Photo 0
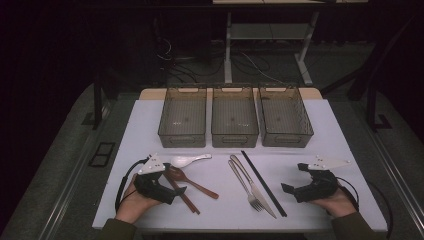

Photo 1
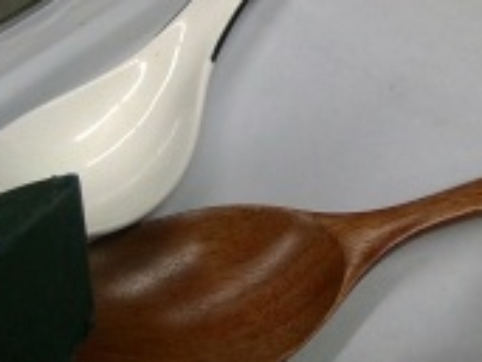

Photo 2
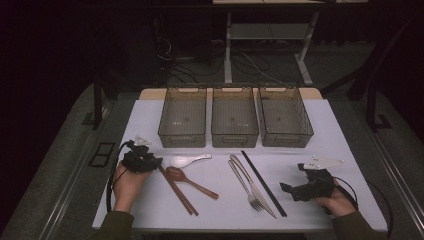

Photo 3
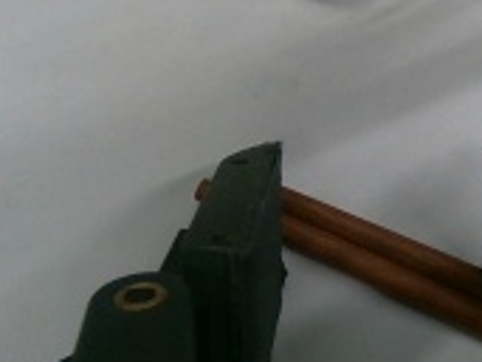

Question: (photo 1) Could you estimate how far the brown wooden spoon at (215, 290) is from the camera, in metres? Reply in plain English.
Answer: 0.132m, roughly.

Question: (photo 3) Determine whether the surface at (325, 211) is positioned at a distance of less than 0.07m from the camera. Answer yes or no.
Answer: No.

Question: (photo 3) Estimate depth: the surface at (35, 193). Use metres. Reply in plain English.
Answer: About 0.127m from the camera.

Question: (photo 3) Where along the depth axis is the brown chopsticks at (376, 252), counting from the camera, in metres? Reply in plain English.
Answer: It's 0.113m away.

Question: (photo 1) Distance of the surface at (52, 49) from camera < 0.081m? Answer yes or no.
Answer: No.

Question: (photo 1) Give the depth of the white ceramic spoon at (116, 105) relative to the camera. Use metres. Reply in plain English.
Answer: Close to 0.161m.

